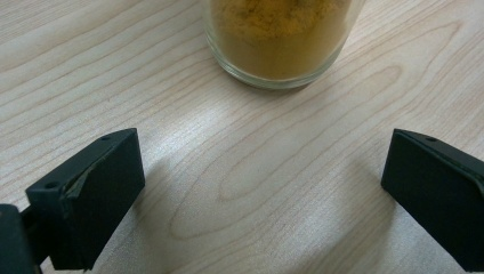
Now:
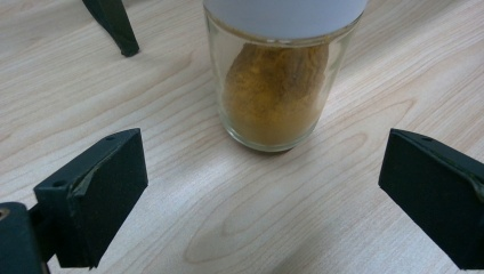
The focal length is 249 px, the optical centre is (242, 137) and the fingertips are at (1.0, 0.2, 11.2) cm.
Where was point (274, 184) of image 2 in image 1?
[285, 132]
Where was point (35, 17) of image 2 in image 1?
out of view
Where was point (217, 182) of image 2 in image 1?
[209, 132]
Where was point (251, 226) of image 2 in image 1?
[257, 187]
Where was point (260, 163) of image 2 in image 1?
[266, 106]
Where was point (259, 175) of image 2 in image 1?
[265, 121]
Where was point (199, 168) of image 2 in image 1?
[183, 115]
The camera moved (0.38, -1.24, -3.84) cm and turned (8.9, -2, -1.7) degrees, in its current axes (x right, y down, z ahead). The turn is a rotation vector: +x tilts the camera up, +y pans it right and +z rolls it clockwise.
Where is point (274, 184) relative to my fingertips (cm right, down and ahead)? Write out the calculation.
Match in image 1: (285, 132)
Lens distortion: small
Without the rotation = (285, 132) rotated by (-8.9, 2, 1.7) degrees = (294, 172)
Shift in x = 294 - 274 = 20 px
Pixels from centre = 294 - 242 = 52 px
Depth = (focal length · move right - pixels from centre · move ahead) / shift = (249 · 0.38 - 52 · (-3.84)) / 20 = (94.62 - (-199.68)) / 20 = 294.3 / 20 = 14.7 cm
Right of the camera = (x - centre x) · depth / focal length = (274 - 242) · 14.7 / 249 = 1.9 cm
Down from the camera = (y - centre y) · depth / focal length = (184 - 137) · 14.7 / 249 = 2.8 cm
From the fingertips = (right, down, depth) - fingertips = (1.9, 2.8, 14.7) - (1.0, 0.2, 11.2) = (0.9, 2.6, 3.5) cm
Is that point where the fingertips would close? no
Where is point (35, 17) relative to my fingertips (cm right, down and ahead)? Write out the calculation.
Match in image 1: out of view, so can't triangulate
Depth by eye ≈ 23.5 cm
Right of the camera ≈ -19.7 cm
Down from the camera ≈ -11.4 cm
From the fingertips = (right, down, depth) - fingertips = (-19.7, -11.4, 23.5) - (1.0, 0.2, 11.2) = (-20.7, -11.6, 12.3) cm
Is that point where the fingertips would close? no
